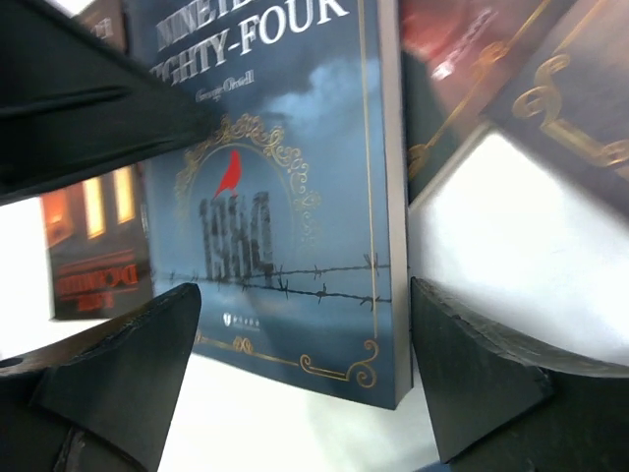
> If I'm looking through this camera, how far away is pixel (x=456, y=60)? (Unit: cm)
12.8 cm
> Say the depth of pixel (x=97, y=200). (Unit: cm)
24.7 cm
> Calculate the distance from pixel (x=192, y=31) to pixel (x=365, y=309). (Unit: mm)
144 mm
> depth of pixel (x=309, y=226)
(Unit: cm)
14.4 cm
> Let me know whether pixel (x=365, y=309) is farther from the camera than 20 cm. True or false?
false
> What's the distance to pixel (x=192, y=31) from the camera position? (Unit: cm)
17.3 cm
